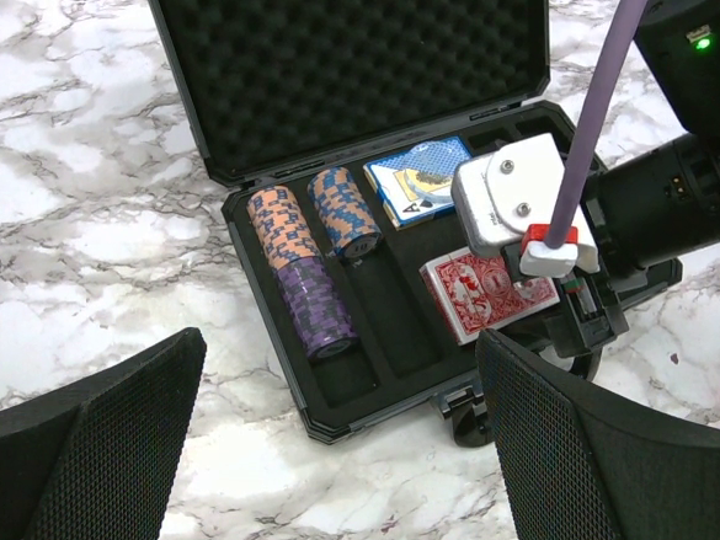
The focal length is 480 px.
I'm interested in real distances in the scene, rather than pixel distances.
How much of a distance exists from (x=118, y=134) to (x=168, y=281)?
16.6 cm

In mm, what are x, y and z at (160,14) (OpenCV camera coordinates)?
(-138, -178, 335)

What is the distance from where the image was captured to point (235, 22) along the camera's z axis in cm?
37.0

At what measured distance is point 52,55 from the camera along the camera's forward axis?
0.496m

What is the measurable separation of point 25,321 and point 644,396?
20.41 inches

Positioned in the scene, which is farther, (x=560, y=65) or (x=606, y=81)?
(x=560, y=65)

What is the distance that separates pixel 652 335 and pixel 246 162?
391 millimetres

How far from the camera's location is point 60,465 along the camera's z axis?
7.8cm

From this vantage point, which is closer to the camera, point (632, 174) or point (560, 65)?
point (632, 174)

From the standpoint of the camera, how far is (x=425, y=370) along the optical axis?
340mm

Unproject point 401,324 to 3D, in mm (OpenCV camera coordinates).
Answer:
(32, 42, 373)

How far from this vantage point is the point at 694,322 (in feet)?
1.451

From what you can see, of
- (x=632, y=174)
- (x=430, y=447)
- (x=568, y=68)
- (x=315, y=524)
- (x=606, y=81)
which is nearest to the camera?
(x=606, y=81)

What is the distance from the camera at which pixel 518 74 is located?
0.473 meters

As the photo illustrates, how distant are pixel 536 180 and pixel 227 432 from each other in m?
0.289

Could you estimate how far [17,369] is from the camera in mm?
367

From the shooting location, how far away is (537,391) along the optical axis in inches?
3.89

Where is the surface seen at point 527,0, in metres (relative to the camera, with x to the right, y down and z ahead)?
(0.154, -0.247, 0.442)

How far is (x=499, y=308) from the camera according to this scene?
0.358 meters

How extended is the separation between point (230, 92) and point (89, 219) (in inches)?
6.77

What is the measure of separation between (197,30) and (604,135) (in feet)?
1.392

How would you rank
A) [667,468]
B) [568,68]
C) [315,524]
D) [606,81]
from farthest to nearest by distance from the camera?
[568,68]
[315,524]
[606,81]
[667,468]
